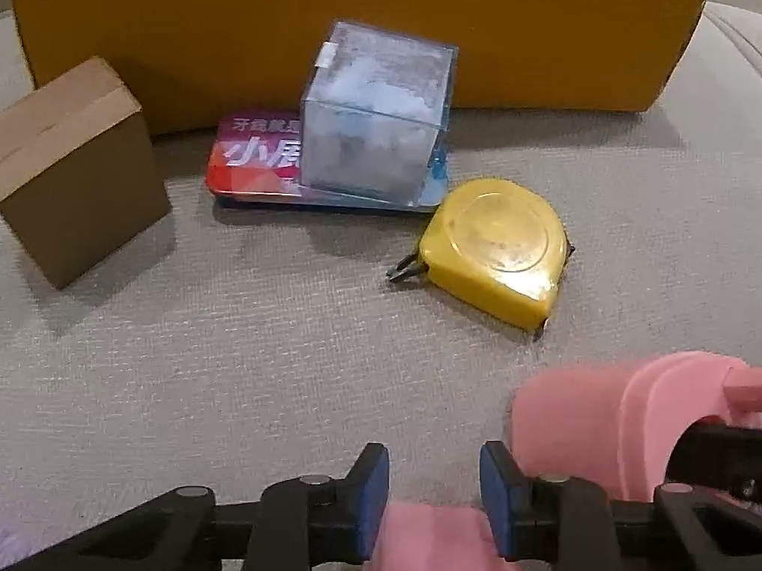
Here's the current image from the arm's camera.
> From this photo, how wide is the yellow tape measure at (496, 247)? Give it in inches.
2.0
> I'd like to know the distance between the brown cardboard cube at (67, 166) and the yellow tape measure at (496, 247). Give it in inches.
5.9
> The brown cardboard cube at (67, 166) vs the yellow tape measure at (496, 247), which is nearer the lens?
brown cardboard cube
